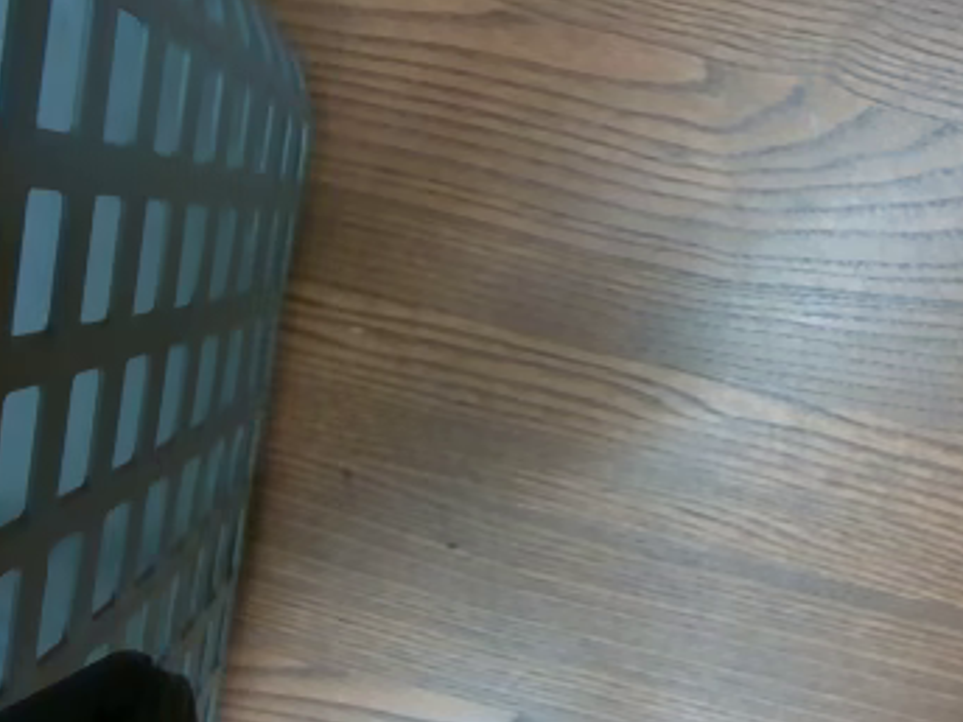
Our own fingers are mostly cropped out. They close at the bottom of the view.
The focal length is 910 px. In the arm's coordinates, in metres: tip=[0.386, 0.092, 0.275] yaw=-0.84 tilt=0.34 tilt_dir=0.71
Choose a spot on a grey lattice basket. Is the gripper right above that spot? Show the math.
Grey lattice basket: pixel (99, 130)
Spot straight below the gripper: (606, 390)
Offset right in the picture ≈ -0.096 m
Offset up in the picture ≈ 0.073 m
Picture right, in the arm's axes = (cos(yaw), sin(yaw)) = (cos(-0.84), sin(-0.84)) = (0.667, -0.745)
Picture up, in the arm's axes = (-sin(yaw), cos(yaw)) = (0.745, 0.667)
Move = offset right * picture right + offset up * picture up = -0.096 * (0.667, -0.745) + 0.073 * (0.745, 0.667) = (-0.010, 0.120) m
New position = tip + move = (0.386, 0.092) + (-0.010, 0.120) = (0.376, 0.212) m
Distance to move = sqrt((-0.010)^2 + 0.120^2) = 0.120 m
Lined up (within 0.02 m)? 0.120 >= 0.02, so no
